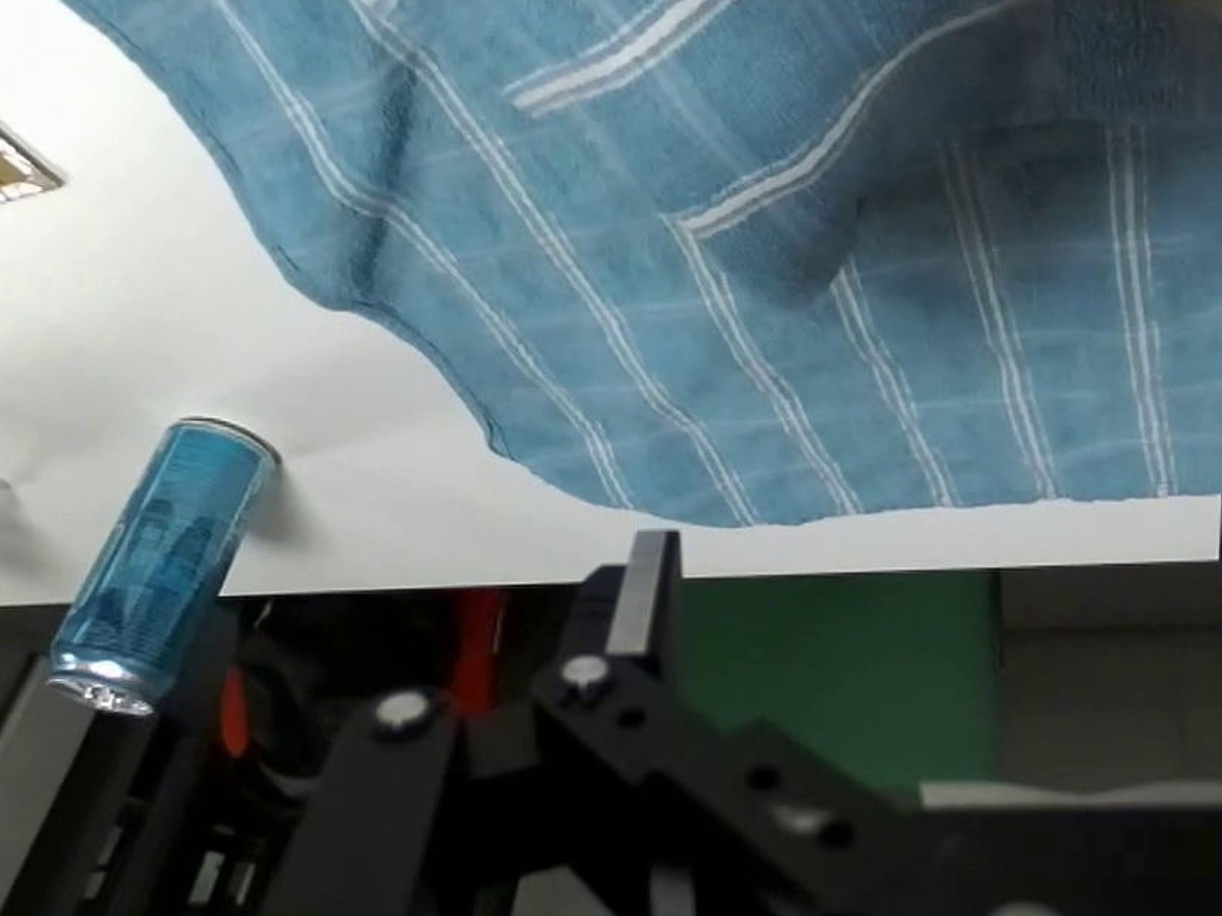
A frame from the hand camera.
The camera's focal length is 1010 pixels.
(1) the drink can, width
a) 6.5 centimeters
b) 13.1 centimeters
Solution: a) 6.5 centimeters
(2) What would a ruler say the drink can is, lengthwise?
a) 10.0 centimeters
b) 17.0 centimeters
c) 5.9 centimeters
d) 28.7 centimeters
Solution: b) 17.0 centimeters
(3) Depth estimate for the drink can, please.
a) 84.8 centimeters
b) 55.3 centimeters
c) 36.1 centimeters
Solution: b) 55.3 centimeters
